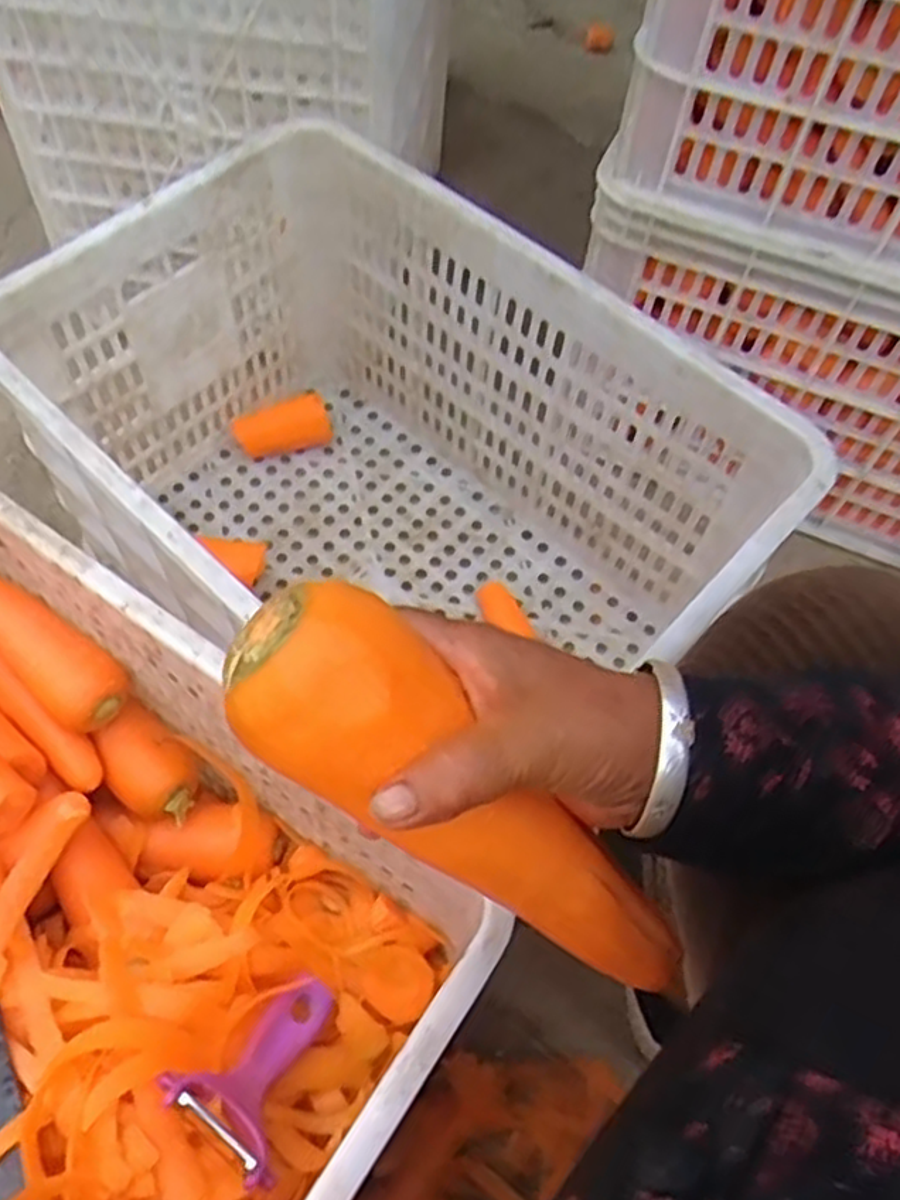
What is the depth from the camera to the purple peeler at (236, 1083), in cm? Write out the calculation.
Edge pixels: (198, 1120), (330, 990)
Actual span across the line of sight ≈ 10.3 cm
Apparent span = √((330 − 198)² + (1120 − 990)²) = 185 px
Focal length ≈ 900 px
Depth = focal length × actual span ÷ apparent span = 900 × 10.3 ÷ 185 = 50.1 cm
